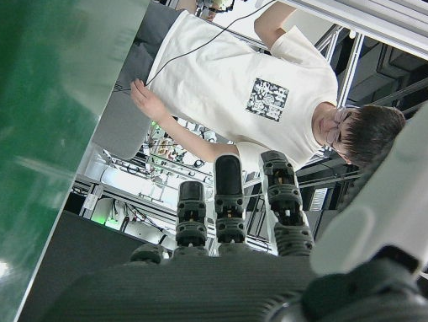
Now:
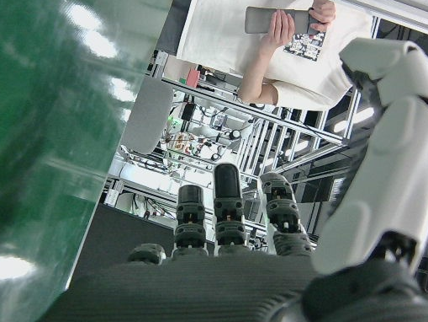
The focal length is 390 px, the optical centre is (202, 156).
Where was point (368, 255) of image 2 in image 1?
on the gripper
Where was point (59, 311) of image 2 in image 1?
on the gripper
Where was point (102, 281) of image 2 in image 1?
on the gripper
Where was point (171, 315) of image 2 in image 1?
on the gripper
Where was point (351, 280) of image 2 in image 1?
on the gripper
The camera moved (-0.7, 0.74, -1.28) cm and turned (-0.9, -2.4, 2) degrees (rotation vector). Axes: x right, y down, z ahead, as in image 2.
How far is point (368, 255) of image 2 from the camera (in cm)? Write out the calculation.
Same point in image 1: it moves with the camera, so can't triangulate
Estimated depth ≈ 7.2 cm
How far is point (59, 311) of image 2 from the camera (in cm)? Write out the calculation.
Same point in image 1: it moves with the camera, so can't triangulate
Estimated depth ≈ 7.8 cm
